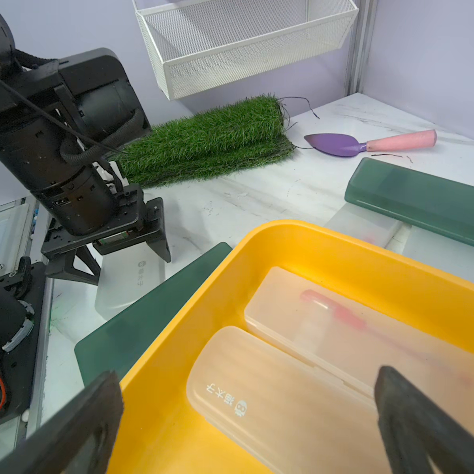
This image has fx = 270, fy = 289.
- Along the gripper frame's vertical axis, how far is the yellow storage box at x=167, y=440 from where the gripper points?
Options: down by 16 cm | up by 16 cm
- down by 16 cm
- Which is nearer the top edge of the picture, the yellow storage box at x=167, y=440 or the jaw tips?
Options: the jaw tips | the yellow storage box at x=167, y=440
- the jaw tips
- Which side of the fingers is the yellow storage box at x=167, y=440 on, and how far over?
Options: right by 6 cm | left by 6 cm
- left by 6 cm
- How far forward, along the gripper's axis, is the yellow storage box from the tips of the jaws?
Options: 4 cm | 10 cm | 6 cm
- 6 cm
